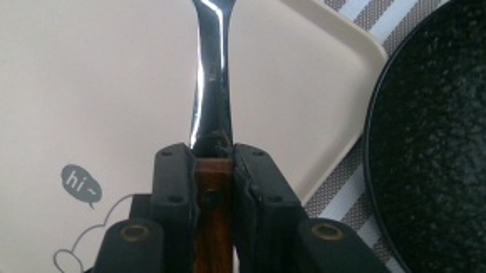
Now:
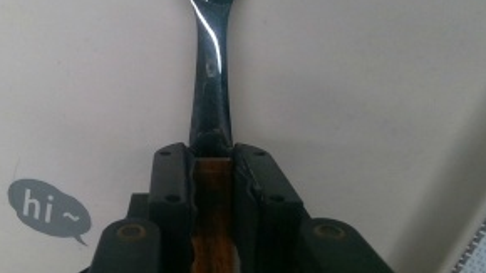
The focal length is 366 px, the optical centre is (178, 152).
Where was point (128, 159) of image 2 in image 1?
[134, 170]
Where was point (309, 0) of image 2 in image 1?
[238, 126]
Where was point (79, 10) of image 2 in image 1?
[137, 95]
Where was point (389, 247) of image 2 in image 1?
hidden
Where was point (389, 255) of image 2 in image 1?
hidden
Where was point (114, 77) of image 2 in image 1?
[142, 129]
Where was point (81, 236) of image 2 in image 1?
[93, 203]
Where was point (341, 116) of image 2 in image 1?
hidden
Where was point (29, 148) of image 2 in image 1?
[85, 149]
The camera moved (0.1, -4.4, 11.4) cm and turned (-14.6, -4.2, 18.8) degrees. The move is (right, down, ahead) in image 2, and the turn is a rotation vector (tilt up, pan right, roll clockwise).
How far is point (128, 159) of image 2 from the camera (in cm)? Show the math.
Match in image 1: (134, 170)
Lens distortion: small
With the camera's turn undone = (134, 170) rotated by (14.6, 4.2, -18.8) degrees = (153, 87)
Parallax in y = 87 - 159 = -72 px
Pixels from centre = 87 - 152 = -65 px
Depth = (focal length · move down - pixels from centre · move ahead) / parallax = (366 · (-4.4) - (-65) · 11.4) / (-72) = (-1610.4 - (-741)) / (-72) = -869.4 / (-72) = 12.1 cm
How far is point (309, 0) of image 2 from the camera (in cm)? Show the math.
Match in image 1: (238, 126)
Lens distortion: small
With the camera's turn undone = (238, 126) rotated by (14.6, 4.2, -18.8) degrees = (242, 5)
Parallax in x = 242 - 309 = -67 px
Pixels from centre = 242 - 178 = 64 px
Depth = (focal length · move right - pixels from centre · move ahead) / parallax = (366 · 0.1 - 64 · 11.4) / (-67) = (36.6 - 729.6) / (-67) = -693 / (-67) = 10.3 cm
